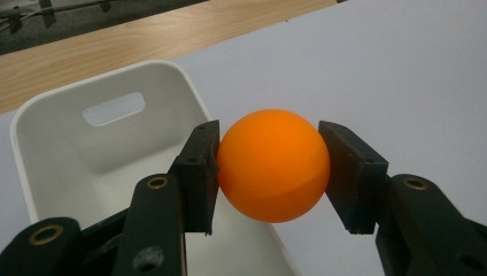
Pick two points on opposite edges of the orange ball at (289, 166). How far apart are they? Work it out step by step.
Actual size ~ 4.0 cm
Opposite edges: (218, 166), (329, 166)
Apparent size = 329 - 218 = 111 px
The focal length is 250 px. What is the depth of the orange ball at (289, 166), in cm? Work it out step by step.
Distance from the camera = focal length * actual size / apparent size = 250 * 4.0 / 111 = 9.0 cm
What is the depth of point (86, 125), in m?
0.173
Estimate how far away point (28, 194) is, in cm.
11.5
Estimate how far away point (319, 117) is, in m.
0.277
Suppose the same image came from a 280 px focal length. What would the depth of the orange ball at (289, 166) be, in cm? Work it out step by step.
Distance from the camera = focal length * actual size / apparent size = 280 * 4.0 / 111 = 10.1 cm
